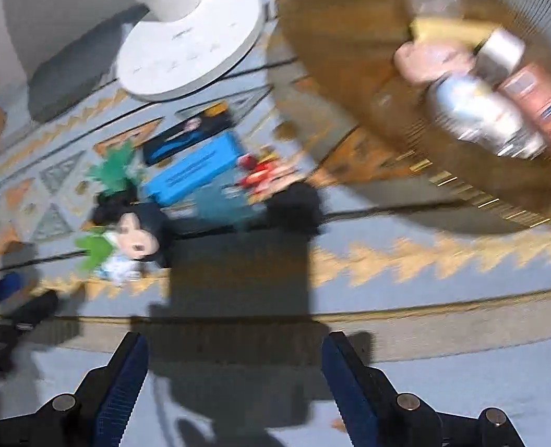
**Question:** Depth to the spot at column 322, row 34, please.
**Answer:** 19.1cm

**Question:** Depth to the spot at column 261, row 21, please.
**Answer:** 24.2cm

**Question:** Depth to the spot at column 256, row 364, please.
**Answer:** 18.7cm

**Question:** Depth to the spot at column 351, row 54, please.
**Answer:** 20.8cm

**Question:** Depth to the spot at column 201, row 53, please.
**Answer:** 24.2cm

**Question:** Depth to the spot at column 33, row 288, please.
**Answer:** 26.6cm

